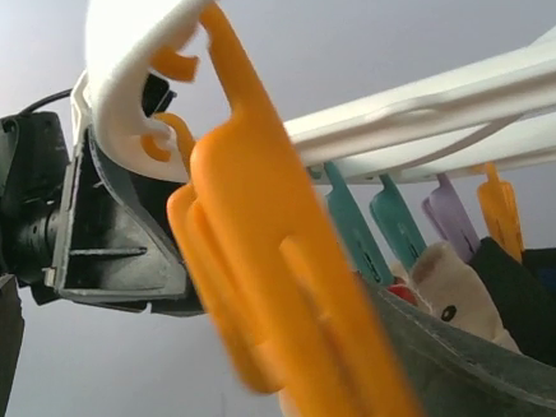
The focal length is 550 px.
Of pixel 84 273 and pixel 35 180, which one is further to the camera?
pixel 35 180

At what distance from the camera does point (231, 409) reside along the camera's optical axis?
2.280ft

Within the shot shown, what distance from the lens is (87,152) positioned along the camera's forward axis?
0.297m

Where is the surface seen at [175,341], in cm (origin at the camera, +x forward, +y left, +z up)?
(69.0, 13.2, -17.0)

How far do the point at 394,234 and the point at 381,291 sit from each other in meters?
0.153

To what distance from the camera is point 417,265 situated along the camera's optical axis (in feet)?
0.925

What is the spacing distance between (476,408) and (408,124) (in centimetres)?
8.0

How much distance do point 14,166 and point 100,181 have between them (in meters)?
0.101

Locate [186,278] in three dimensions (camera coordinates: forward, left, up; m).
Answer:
(0.247, 0.042, -0.032)

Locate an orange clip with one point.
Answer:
(292, 338)

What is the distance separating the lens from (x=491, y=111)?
13.9 cm

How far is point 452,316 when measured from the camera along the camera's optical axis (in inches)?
11.08

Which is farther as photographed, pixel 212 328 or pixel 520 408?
pixel 212 328

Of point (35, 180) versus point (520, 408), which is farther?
point (35, 180)

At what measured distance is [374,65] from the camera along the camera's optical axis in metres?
0.654

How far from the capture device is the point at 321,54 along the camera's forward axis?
654mm

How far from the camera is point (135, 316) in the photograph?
69.0cm

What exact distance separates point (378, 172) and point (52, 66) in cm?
53.6
